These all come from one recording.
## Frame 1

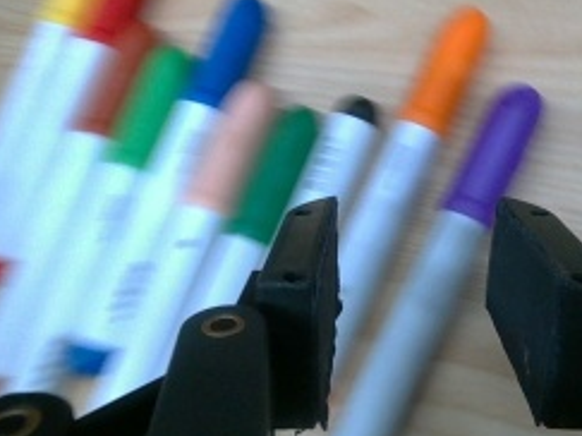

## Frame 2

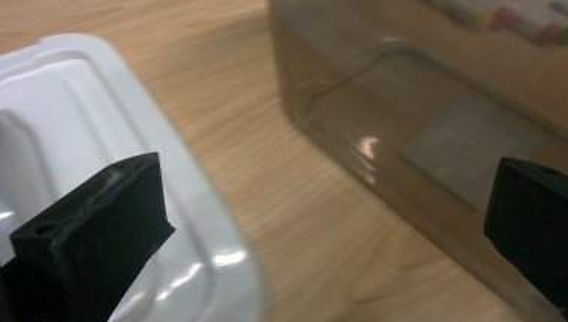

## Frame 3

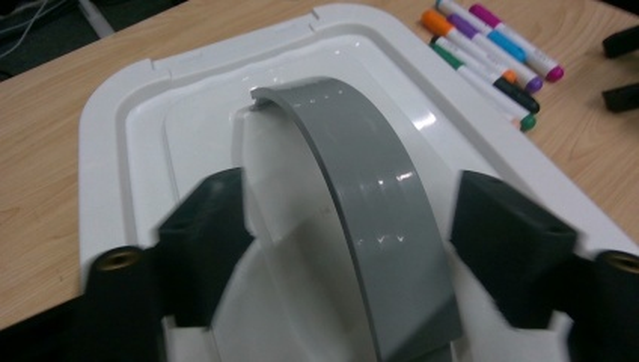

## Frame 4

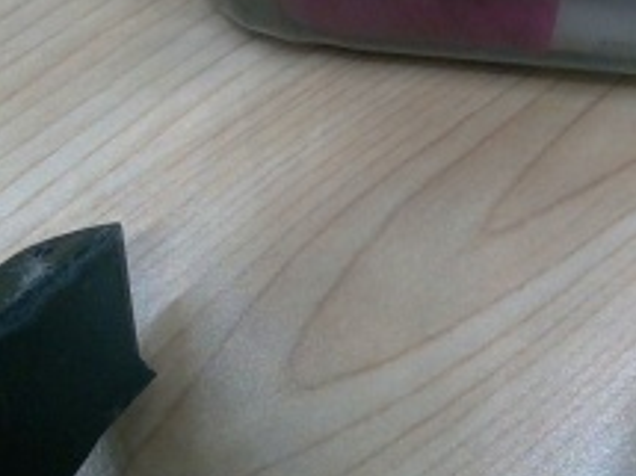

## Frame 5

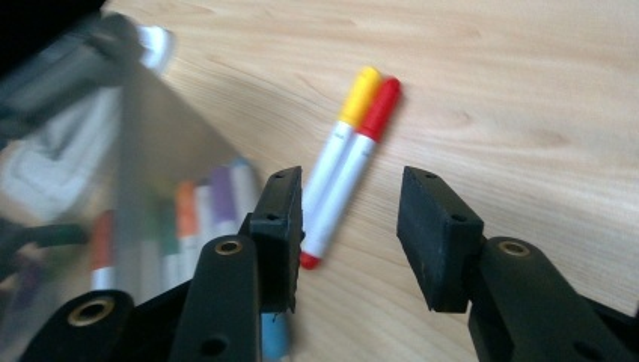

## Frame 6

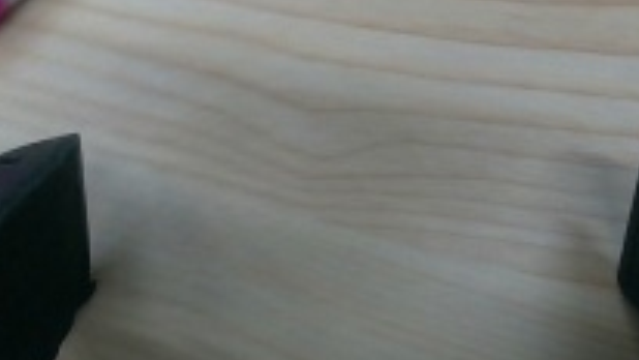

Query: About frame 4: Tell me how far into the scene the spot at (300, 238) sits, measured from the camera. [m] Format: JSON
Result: {"value_m": 0.108}
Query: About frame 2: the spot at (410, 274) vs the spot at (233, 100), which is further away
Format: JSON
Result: {"value": "spot at (233, 100)"}
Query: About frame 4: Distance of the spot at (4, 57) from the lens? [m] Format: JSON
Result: {"value_m": 0.128}
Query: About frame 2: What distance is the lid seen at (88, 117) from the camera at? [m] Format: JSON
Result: {"value_m": 0.199}
